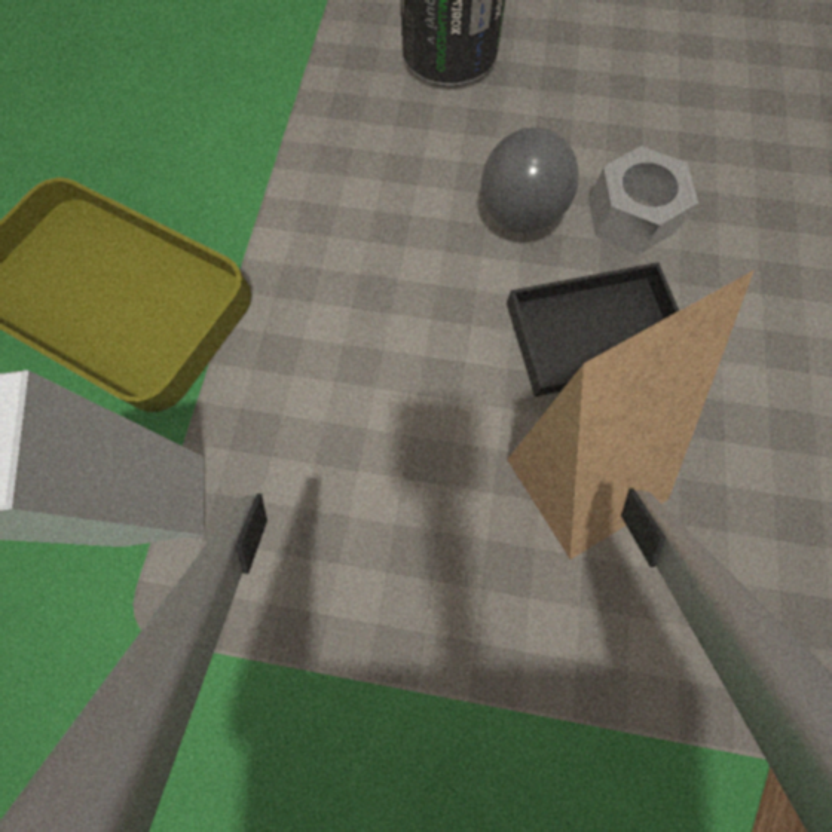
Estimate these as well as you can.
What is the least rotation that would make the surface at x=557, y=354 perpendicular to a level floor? 90 degrees.
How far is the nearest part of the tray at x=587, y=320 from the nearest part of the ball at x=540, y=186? 1 inch.
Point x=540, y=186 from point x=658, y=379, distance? 4 inches.
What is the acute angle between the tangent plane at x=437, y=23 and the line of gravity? 0 degrees.
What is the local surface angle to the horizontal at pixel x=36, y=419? 90 degrees.
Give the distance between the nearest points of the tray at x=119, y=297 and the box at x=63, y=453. 1 inch.
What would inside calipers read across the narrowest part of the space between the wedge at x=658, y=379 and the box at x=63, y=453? 5 inches.
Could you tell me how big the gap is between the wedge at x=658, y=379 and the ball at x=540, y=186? 3 inches.
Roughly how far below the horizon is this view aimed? 72 degrees.
